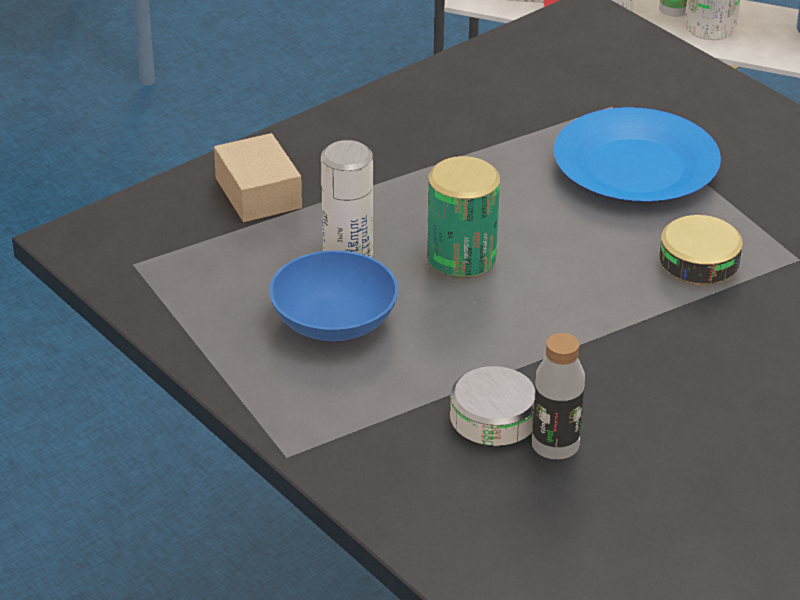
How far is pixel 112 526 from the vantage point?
2830 millimetres

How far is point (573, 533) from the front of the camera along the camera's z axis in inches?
71.94

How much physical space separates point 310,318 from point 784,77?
194.8 centimetres

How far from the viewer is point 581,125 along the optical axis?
2323 mm

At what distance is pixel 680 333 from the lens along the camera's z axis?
6.741 feet

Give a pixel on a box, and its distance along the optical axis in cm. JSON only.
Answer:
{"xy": [258, 177], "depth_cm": 219.1}

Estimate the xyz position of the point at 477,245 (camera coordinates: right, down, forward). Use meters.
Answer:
(0.081, -0.057, 2.096)

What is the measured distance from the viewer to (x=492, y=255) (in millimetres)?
2122

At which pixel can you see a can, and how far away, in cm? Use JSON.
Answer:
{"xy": [493, 406], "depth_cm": 191.1}

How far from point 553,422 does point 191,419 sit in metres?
1.221

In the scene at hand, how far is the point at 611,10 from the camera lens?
2.567 meters

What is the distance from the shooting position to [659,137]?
2323 mm

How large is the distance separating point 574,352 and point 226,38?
216.6 cm

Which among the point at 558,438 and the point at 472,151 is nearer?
the point at 558,438

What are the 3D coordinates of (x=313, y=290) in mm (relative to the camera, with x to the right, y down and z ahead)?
(-90, -10, 2090)

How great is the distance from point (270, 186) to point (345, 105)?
0.788 ft

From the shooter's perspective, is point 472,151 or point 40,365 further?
point 40,365

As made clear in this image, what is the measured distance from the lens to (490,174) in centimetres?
208.2

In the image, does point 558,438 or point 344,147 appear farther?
point 344,147
